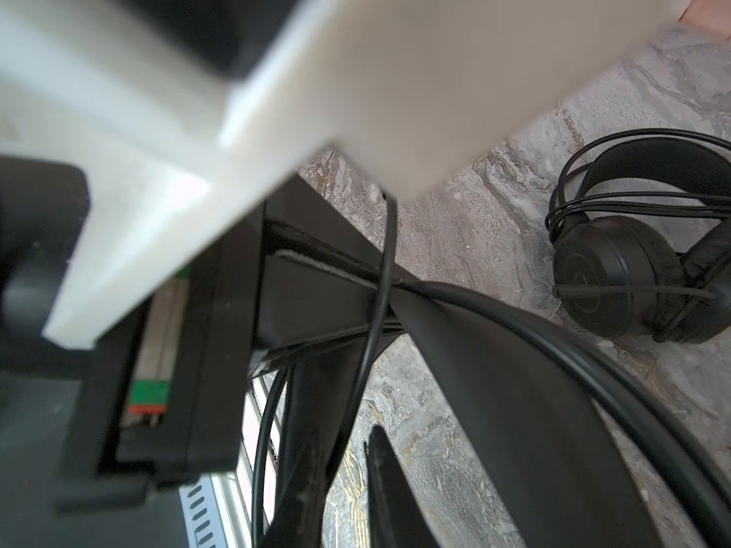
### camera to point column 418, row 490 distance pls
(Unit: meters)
~0.301 m

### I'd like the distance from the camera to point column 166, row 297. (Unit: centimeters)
~6.0 cm

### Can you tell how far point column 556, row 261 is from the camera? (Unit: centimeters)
~32.3 cm

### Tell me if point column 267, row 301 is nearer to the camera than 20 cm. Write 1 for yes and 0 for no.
1

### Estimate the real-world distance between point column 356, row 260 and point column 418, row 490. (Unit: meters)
~0.290 m

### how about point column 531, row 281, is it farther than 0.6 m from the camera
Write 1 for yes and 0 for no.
0

